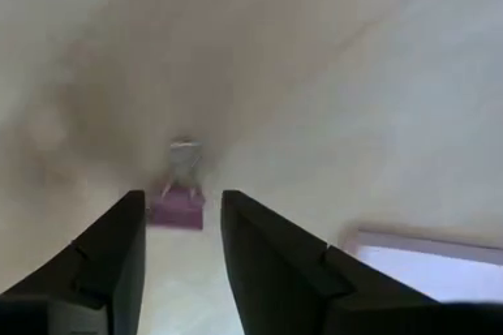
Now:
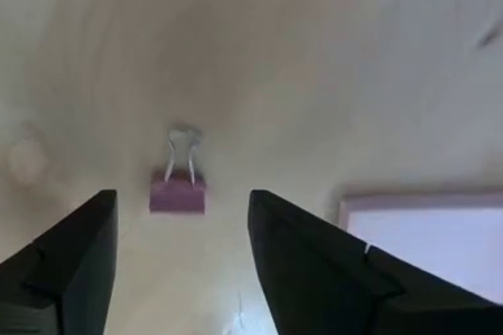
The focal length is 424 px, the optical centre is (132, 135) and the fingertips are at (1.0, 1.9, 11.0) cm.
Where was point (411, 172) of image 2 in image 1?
[424, 215]
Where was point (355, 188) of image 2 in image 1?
[367, 224]
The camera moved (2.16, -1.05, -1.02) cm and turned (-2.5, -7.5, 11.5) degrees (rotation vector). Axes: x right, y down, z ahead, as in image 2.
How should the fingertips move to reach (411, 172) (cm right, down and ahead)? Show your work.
In image 1: (424, 215)
Lens distortion: small
Without the rotation = (424, 215) rotated by (2.5, 7.5, -11.5) degrees = (522, 132)
Disparity in x = 522 - 411 = 111 px
Pixels from centre = 522 - 132 = 390 px
Depth = (focal length * move right - pixels from centre * move ahead) / disparity = (424 * 2.16 - 390 * (-1.02)) / 111 = (915.84 - (-397.8)) / 111 = 1313.64 / 111 = 11.8 cm
Right of the camera = (x - centre x) * depth / focal length = (411 - 132) * 11.8 / 424 = 7.8 cm
Down from the camera = (y - centre y) * depth / focal length = (172 - 135) * 11.8 / 424 = 1.0 cm
Offset = (right, down, depth) - fingertips = (7.8, 1.0, 11.8) - (1.0, 1.9, 11.0) = (6.8, -0.9, 0.8) cm
Between the fingers? no
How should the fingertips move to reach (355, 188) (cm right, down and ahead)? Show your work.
In image 1: (367, 224)
Lens distortion: small
Without the rotation = (367, 224) rotated by (2.5, 7.5, -11.5) degrees = (456, 154)
Disparity in x = 456 - 355 = 101 px
Pixels from centre = 456 - 132 = 324 px
Depth = (focal length * move right - pixels from centre * move ahead) / disparity = (424 * 2.16 - 324 * (-1.02)) / 101 = (915.84 - (-330.48)) / 101 = 1246.32 / 101 = 12.3 cm
Right of the camera = (x - centre x) * depth / focal length = (355 - 132) * 12.3 / 424 = 6.5 cm
Down from the camera = (y - centre y) * depth / focal length = (188 - 135) * 12.3 / 424 = 1.5 cm
Offset = (right, down, depth) - fingertips = (6.5, 1.5, 12.3) - (1.0, 1.9, 11.0) = (5.5, -0.4, 1.3) cm
Between the fingers? no
